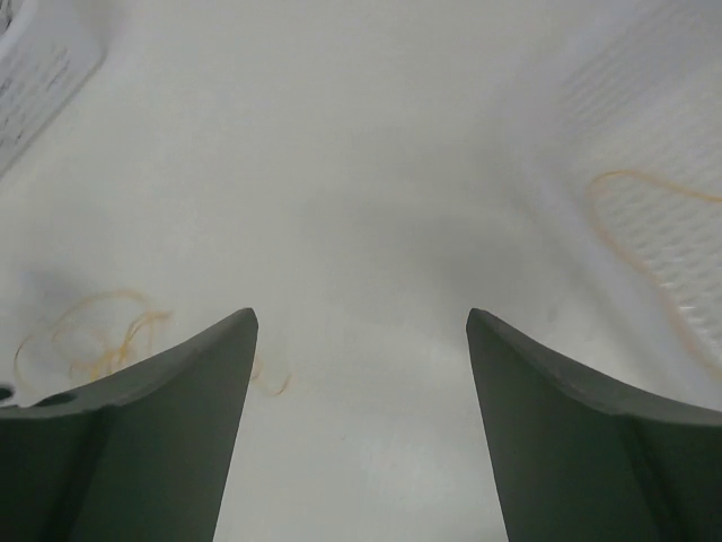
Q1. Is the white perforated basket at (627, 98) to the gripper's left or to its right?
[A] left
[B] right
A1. B

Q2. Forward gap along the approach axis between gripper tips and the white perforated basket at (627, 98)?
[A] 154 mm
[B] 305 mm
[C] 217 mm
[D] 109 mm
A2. C

